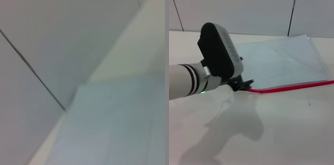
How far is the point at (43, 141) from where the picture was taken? about 442 millimeters
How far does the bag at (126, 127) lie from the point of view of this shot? about 372 millimeters
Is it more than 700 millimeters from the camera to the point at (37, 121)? nope
